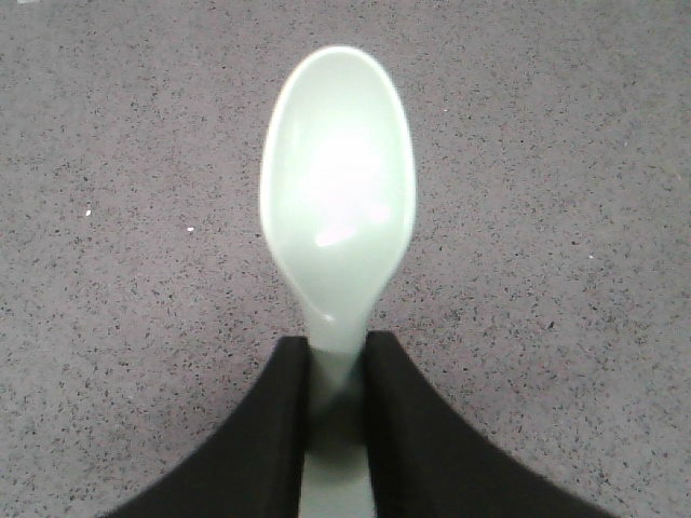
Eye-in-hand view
depth of the spoon @ [336, 195]
Report lengths in cm. Just the number.
11.6

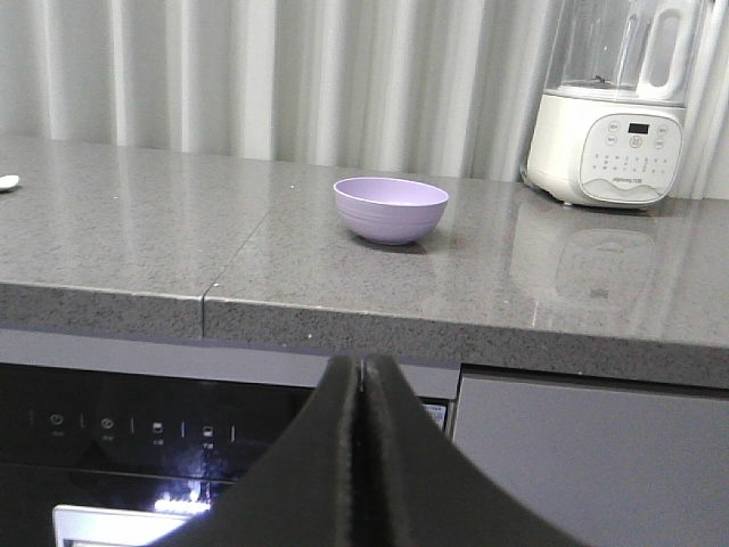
depth of the spot at [486, 133]
Report lengths in cm. Just the number.
110.2

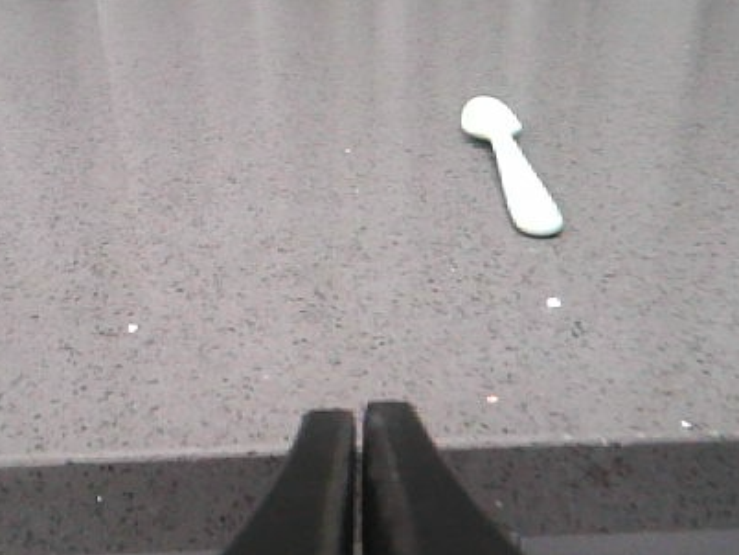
depth of the spoon @ [511, 168]
Report lengths in cm. Just the number.
45.0

